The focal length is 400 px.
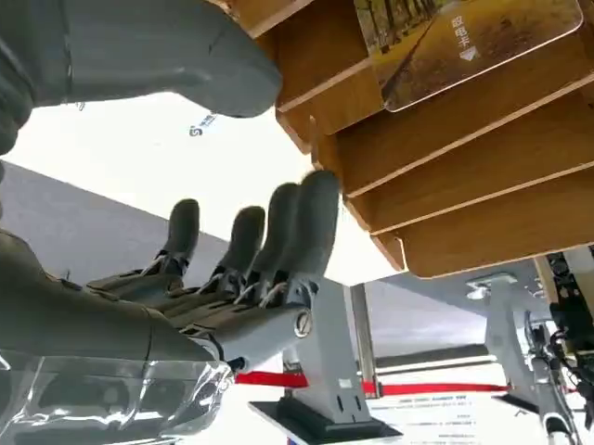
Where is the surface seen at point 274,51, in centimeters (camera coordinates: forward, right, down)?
(16.9, -1.0, -7.2)

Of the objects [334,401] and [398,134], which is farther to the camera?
[334,401]

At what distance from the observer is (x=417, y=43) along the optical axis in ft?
0.425

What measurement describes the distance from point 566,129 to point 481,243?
0.059 meters

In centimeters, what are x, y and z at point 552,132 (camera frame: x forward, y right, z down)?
(16.6, 10.2, -3.6)

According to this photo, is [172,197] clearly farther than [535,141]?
Yes

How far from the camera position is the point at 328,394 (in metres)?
1.327

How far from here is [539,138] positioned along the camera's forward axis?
167 millimetres

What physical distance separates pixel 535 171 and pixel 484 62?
65 millimetres

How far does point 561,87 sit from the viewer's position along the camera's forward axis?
139mm

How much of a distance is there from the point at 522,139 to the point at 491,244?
0.048 m

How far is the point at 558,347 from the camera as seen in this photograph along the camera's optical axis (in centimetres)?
191.7

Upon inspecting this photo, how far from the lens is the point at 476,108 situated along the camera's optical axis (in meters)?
0.157

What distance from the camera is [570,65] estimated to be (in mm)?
139

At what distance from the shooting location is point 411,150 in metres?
0.170

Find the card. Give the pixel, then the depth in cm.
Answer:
(466, 42), 12.2 cm

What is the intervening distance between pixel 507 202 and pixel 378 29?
0.345 feet
